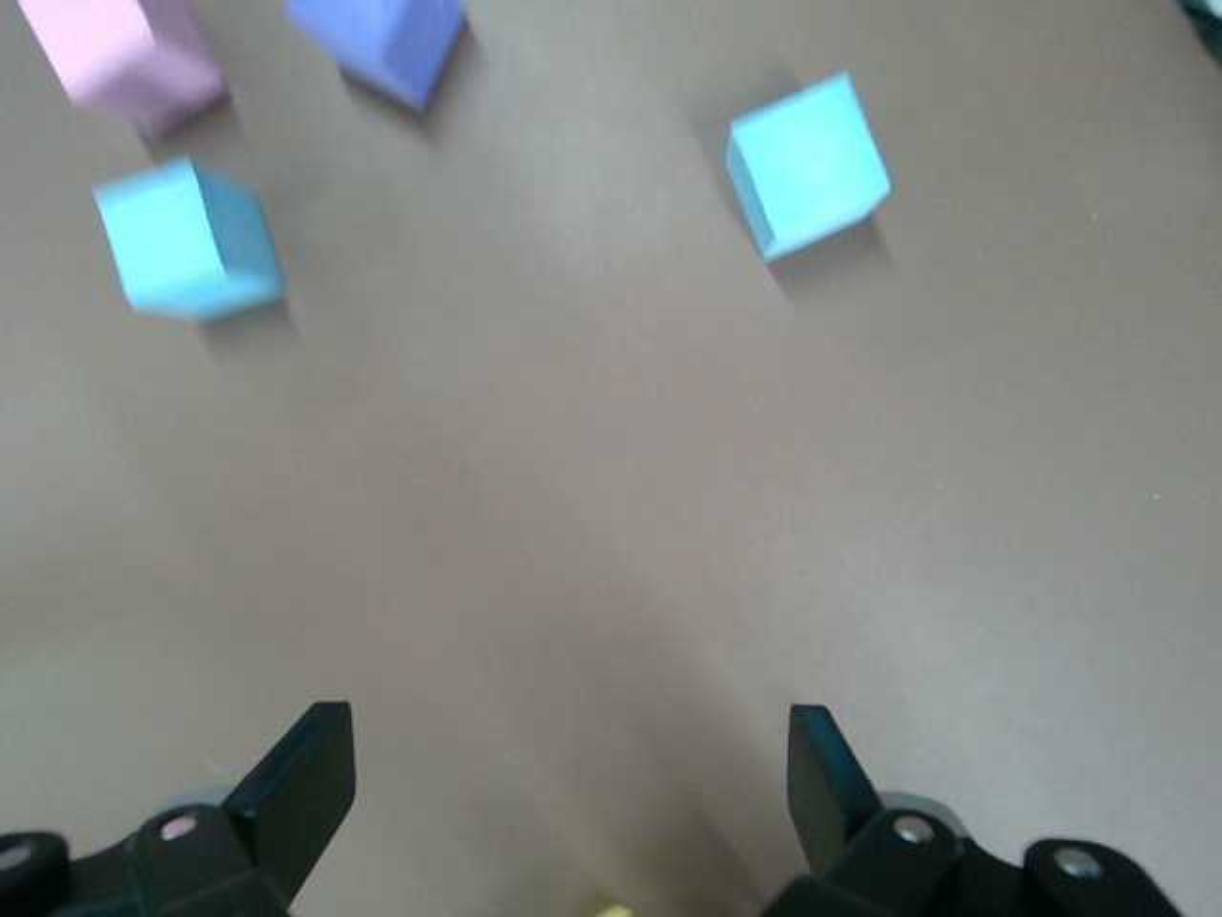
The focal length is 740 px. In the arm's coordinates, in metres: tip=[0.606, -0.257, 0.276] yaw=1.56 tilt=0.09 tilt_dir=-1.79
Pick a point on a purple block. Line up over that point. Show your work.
Purple block: pixel (134, 58)
Going straight down, the gripper lands at: (640, 535)
Offset right in the picture ≈ -0.266 m
Offset up in the picture ≈ 0.270 m
Picture right, in the arm's axes = (cos(yaw), sin(yaw)) = (cos(1.56), sin(1.56)) = (0.011, 1.000)
Picture up, in the arm's axes = (-sin(yaw), cos(yaw)) = (-1.000, 0.011)
Move = offset right × picture right + offset up × picture up = -0.266 × (0.011, 1.000) + 0.270 × (-1.000, 0.011) = (-0.273, -0.263) m
Target = tip + move = (0.606, -0.257) + (-0.273, -0.263) = (0.333, -0.520) m
Length of the move = √((-0.273)² + (-0.263)²) = 0.379 m
Lined up already (within 0.02 m)? 0.379 ≥ 0.02, so no
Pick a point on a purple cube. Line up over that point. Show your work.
Purple cube: pixel (388, 42)
Going straight down, the gripper lands at: (640, 535)
Offset right in the picture ≈ -0.123 m
Offset up in the picture ≈ 0.268 m
Picture right, in the arm's axes = (cos(yaw), sin(yaw)) = (cos(1.56), sin(1.56)) = (0.011, 1.000)
Picture up, in the arm's axes = (-sin(yaw), cos(yaw)) = (-1.000, 0.011)
Move = offset right × picture right + offset up × picture up = -0.123 × (0.011, 1.000) + 0.268 × (-1.000, 0.011) = (-0.269, -0.120) m
Target = tip + move = (0.606, -0.257) + (-0.269, -0.120) = (0.337, -0.377) m
Length of the move = √((-0.269)² + (-0.120)²) = 0.295 m
Lined up already (within 0.02 m)? 0.295 ≥ 0.02, so no
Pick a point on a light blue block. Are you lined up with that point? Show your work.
Light blue block: pixel (184, 228)
Going straight down, the gripper lands at: (640, 535)
Offset right in the picture ≈ -0.241 m
Offset up in the picture ≈ 0.178 m
Picture right, in the arm's axes = (cos(yaw), sin(yaw)) = (cos(1.56), sin(1.56)) = (0.011, 1.000)
Picture up, in the arm's axes = (-sin(yaw), cos(yaw)) = (-1.000, 0.011)
Move = offset right × picture right + offset up × picture up = -0.241 × (0.011, 1.000) + 0.178 × (-1.000, 0.011) = (-0.181, -0.239) m
Target = tip + move = (0.606, -0.257) + (-0.181, -0.239) = (0.425, -0.496) m
Length of the move = √((-0.181)² + (-0.239)²) = 0.300 m
Lined up (within 0.02 m)? 0.300 ≥ 0.02, so no
